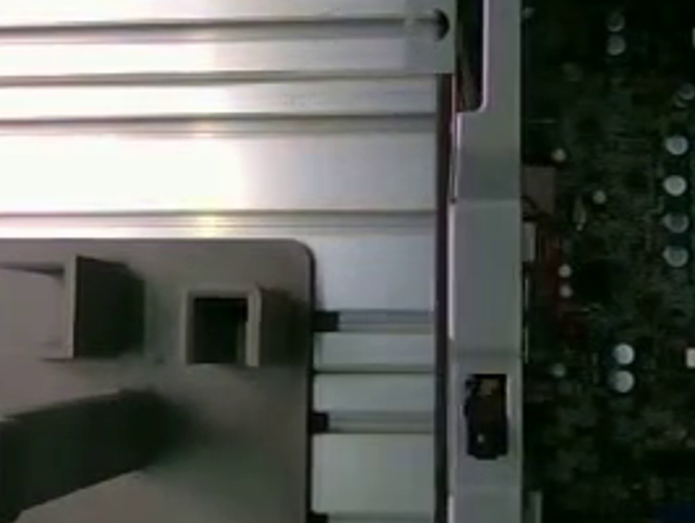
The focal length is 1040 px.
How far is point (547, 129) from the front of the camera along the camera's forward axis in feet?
1.256

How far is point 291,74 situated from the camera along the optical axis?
1.376 ft

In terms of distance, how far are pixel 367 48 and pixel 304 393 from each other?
13.9 cm

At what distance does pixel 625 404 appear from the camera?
375 mm

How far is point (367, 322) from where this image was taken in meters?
0.409

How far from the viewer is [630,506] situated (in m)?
0.373

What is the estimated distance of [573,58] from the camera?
0.383 m

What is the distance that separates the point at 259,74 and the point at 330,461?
6.18 inches

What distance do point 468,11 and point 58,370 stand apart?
0.243 metres

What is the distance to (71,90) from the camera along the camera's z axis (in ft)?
1.433

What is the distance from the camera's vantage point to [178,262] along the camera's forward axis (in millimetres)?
419

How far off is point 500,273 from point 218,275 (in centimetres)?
19.5

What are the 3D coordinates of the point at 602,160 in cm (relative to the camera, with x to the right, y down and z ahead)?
(9.5, -3.7, 38.0)

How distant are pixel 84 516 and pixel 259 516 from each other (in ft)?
0.225

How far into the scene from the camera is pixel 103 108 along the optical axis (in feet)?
1.423

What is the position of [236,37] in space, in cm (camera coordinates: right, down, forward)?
(-4.4, -9.1, 42.4)

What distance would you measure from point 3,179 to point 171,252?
0.265ft

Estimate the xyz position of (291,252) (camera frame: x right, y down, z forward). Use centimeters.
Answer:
(-2.1, -0.4, 40.9)
